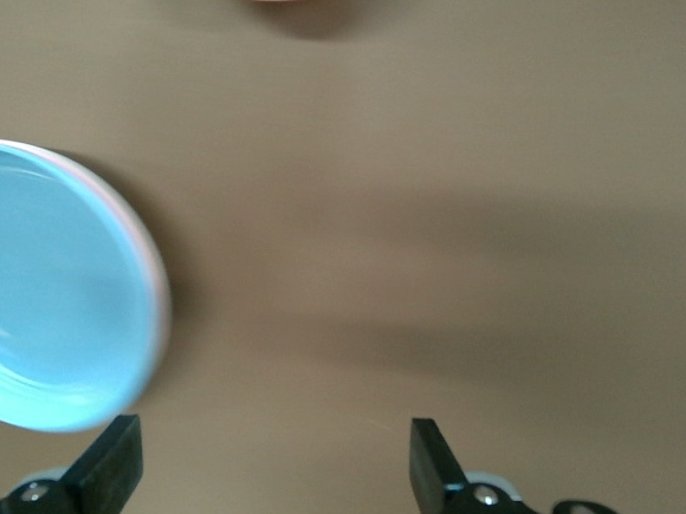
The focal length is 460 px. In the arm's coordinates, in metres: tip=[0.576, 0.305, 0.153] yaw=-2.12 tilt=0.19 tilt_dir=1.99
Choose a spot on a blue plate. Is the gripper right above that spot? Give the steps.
Blue plate: at (49, 285)
Spot straight below the gripper: (316, 292)
Offset right in the image ≈ -0.179 m
Offset up in the image ≈ 0.005 m
Image right, in the arm's axes = (cos(yaw), sin(yaw)) = (cos(-2.12), sin(-2.12)) = (-0.522, -0.853)
Image up, in the arm's axes = (-sin(yaw), cos(yaw)) = (0.853, -0.522)
Move = offset right * image right + offset up * image up = -0.179 * (-0.522, -0.853) + 0.005 * (0.853, -0.522) = (0.098, 0.150) m
New position = tip + move = (0.576, 0.305) + (0.098, 0.150) = (0.674, 0.455) m
Length of the move = sqrt(0.098^2 + 0.150^2) = 0.179 m
Lined up (within 0.02 m)? 0.179 >= 0.02, so no
